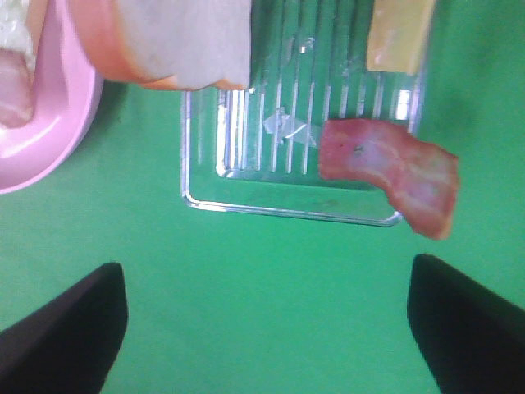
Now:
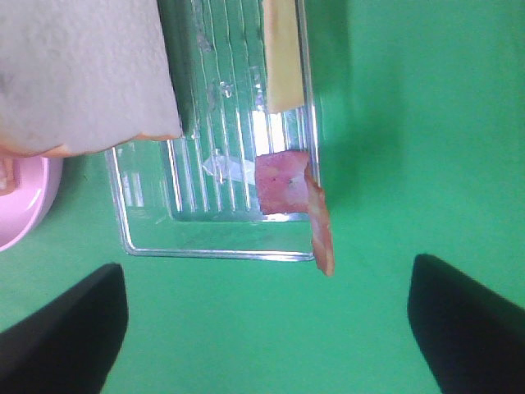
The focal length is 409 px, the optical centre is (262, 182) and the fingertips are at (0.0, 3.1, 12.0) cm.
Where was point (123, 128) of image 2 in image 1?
[215, 69]
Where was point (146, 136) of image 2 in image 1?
[226, 82]
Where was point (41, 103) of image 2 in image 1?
[166, 21]
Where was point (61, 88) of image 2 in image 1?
[183, 9]
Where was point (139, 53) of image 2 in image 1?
out of view
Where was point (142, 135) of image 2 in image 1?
[224, 80]
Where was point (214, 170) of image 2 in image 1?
[275, 128]
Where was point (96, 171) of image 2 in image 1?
[133, 113]
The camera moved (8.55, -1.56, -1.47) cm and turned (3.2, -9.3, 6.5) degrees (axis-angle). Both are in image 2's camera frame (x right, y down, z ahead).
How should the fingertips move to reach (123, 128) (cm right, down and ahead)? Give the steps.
In image 1: (215, 69)
Lens distortion: small
Corrected for the turn = (215, 69) rotated by (-3.2, 9.3, -6.5) degrees = (271, 96)
Disparity in x = 271 - 123 = 148 px
Pixels from centre = 271 - 262 = 9 px
Depth = (focal length * move right - pixels from centre * move ahead) / disparity = (409 * 8.55 - 9 * (-1.47)) / 148 = (3496.95 - (-13.23)) / 148 = 3510.18 / 148 = 23.7 cm
Right of the camera = (x - centre x) * depth / focal length = (123 - 262) * 23.7 / 409 = -8.1 cm
Down from the camera = (y - centre y) * depth / focal length = (128 - 182) * 23.7 / 409 = -3.1 cm
From the fingertips = (right, down, depth) - fingertips = (-8.1, -3.1, 23.7) - (0.0, 3.1, 12.0) = (-8.1, -6.2, 11.7) cm
Would closing now pinch that exact spot? no
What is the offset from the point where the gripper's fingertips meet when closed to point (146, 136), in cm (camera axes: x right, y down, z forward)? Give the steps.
In image 1: (226, 82)
Lens distortion: small
Corrected for the turn = (226, 82) rotated by (-3.2, 9.3, -6.5) degrees = (283, 107)
Disparity in x = 283 - 146 = 137 px
Pixels from centre = 283 - 262 = 21 px
Depth = (focal length * move right - pixels from centre * move ahead) / disparity = (409 * 8.55 - 21 * (-1.47)) / 137 = (3496.95 - (-30.87)) / 137 = 3527.82 / 137 = 25.8 cm
Right of the camera = (x - centre x) * depth / focal length = (146 - 262) * 25.8 / 409 = -7.3 cm
Down from the camera = (y - centre y) * depth / focal length = (136 - 182) * 25.8 / 409 = -2.9 cm
From the fingertips = (right, down, depth) - fingertips = (-7.3, -2.9, 25.8) - (0.0, 3.1, 12.0) = (-7.3, -6.0, 13.8) cm
Would closing now pinch that exact spot? no
